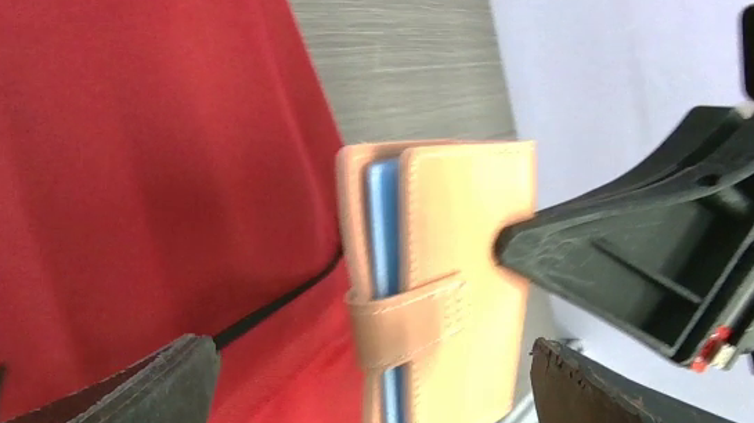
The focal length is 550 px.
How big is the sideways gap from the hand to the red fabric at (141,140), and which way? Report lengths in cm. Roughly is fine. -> 9 cm left, more or less.
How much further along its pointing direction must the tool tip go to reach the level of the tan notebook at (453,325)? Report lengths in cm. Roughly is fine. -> About 2 cm.
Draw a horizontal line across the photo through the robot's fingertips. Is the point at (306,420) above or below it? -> The point at (306,420) appears below the robot's fingertips in the photo.
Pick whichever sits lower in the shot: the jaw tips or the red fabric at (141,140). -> The jaw tips are lower in the shot.
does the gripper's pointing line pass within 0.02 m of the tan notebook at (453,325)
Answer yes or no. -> No.
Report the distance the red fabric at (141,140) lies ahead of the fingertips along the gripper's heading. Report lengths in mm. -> About 97 mm, forward only.
